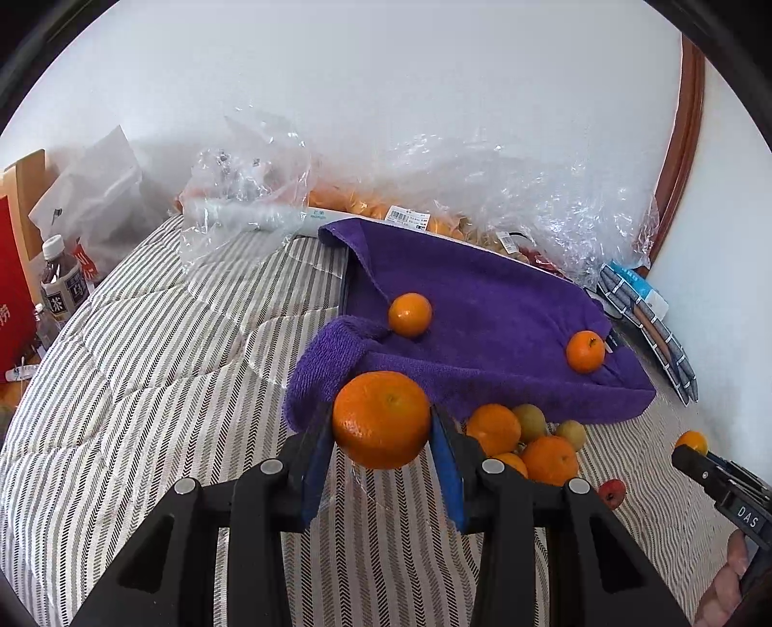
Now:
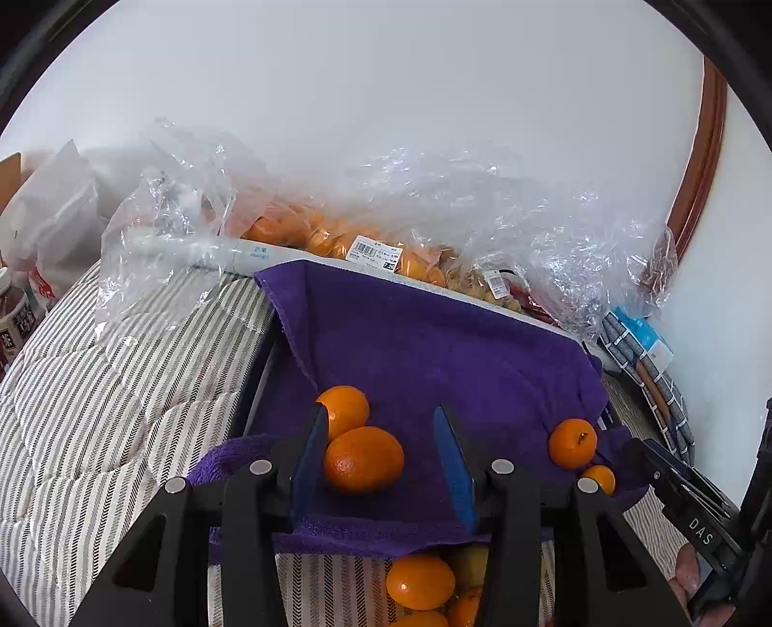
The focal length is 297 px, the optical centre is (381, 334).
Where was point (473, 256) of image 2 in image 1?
[486, 220]
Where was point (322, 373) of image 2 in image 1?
[386, 295]
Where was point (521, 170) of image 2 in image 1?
[521, 150]
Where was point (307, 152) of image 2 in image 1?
[341, 138]
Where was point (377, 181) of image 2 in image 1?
[403, 161]
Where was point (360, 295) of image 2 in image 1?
[405, 244]
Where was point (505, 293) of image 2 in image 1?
[515, 250]
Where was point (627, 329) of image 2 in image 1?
[623, 279]
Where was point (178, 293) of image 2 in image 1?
[247, 248]
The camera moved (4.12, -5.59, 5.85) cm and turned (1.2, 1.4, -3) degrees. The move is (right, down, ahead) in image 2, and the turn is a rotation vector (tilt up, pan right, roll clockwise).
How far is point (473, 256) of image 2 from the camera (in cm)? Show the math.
Match in image 1: (486, 220)
Lens distortion: too large to triangulate
Depth ~ 34.8 cm
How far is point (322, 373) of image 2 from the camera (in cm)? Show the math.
Match in image 1: (386, 295)
Lens distortion: small
Without the rotation = (386, 295) rotated by (-1.2, -1.4, 3) degrees = (381, 301)
Parallax in y = 301 - 373 = -72 px
Pixels from centre = 301 - 334 = -33 px
Depth = (focal length * move down - pixels from centre * move ahead) / parallax = (297 * (-5.59) - (-33) * 5.85) / (-72) = (-1660.23 - (-193.05)) / (-72) = -1467.18 / (-72) = 20.4 cm
